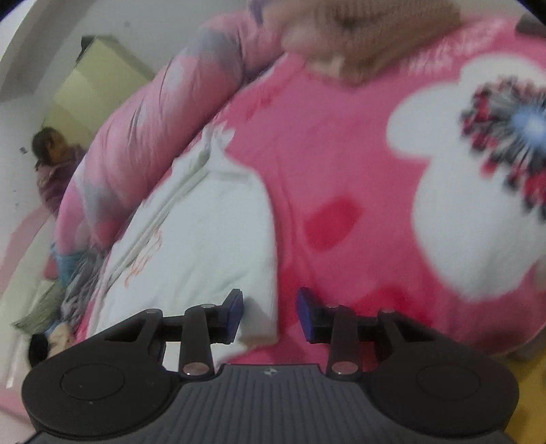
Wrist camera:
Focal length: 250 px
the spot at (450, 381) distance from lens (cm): 4.3
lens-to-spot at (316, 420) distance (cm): 4.0
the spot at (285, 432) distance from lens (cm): 3.8
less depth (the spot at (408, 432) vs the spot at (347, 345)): spot at (408, 432)
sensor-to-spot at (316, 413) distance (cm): 4.2
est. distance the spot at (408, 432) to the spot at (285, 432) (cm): 2.5
